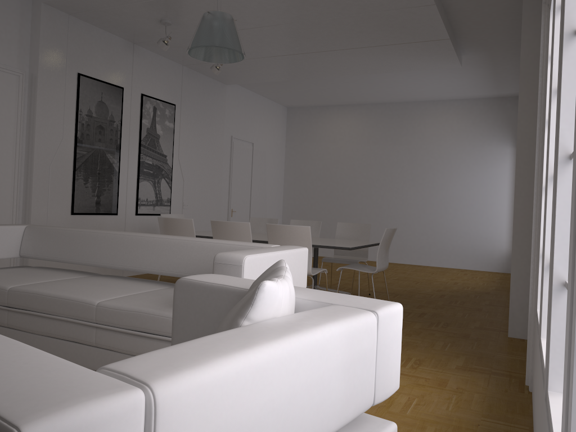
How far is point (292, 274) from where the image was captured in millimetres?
2913

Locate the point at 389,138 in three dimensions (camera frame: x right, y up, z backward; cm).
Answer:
(223, 148, -1094)

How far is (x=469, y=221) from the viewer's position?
401 inches

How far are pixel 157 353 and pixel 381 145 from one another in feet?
34.6

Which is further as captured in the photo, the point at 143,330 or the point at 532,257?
the point at 532,257

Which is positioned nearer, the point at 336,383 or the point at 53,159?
the point at 336,383

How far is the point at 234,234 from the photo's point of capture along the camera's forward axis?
5108 mm

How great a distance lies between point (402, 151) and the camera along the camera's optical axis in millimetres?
10806

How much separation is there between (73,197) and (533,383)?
542cm

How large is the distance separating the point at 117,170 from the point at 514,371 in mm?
5443

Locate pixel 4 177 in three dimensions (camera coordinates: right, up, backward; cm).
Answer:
(-318, 31, -559)

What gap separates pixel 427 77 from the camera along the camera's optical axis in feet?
28.9

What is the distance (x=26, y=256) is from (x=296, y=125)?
859 centimetres

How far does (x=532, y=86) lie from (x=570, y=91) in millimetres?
3279

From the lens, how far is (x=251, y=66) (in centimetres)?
796

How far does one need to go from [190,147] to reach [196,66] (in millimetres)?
1332

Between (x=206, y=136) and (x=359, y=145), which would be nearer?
(x=206, y=136)

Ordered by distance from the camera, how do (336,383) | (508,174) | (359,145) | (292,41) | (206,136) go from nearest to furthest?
(336,383)
(292,41)
(206,136)
(508,174)
(359,145)

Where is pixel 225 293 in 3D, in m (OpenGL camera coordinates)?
(-0.20, -0.28, -1.59)

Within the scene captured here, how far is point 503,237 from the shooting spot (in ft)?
32.5

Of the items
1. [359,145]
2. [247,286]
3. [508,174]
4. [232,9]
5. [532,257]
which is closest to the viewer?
[247,286]

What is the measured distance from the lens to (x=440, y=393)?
305 cm

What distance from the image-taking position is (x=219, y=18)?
375 cm
